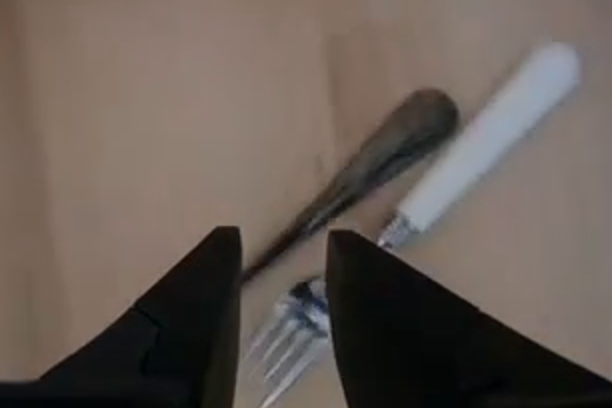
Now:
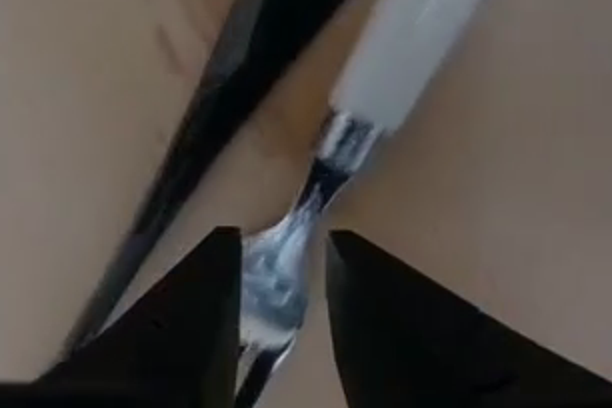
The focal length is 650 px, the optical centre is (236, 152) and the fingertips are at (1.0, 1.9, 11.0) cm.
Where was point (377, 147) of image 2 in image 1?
[410, 236]
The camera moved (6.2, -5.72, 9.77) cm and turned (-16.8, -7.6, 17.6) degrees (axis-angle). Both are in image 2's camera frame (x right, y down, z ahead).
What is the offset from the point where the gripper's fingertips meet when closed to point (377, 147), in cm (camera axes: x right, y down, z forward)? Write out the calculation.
In image 1: (410, 236)
Lens distortion: small
Corrected for the turn = (410, 236) rotated by (16.8, 7.6, -17.6) degrees = (498, -29)
Parallax in y = -29 - 147 = -176 px
Pixels from centre = -29 - 152 = -181 px
Depth = (focal length × move down - pixels from centre × move ahead) / parallax = (650 × (-5.72) - (-181) × 9.77) / (-176) = (-3718 - (-1768.37)) / (-176) = -1949.63 / (-176) = 11.1 cm
Right of the camera = (x - centre x) × depth / focal length = (377 - 236) × 11.1 / 650 = 2.4 cm
Down from the camera = (y - centre y) × depth / focal length = (147 - 152) × 11.1 / 650 = -0.1 cm
From the fingertips = (right, down, depth) - fingertips = (2.4, -0.1, 11.1) - (1.0, 1.9, 11.0) = (1.4, -2.0, 0.1) cm
Would the fingertips close on that exact spot? no
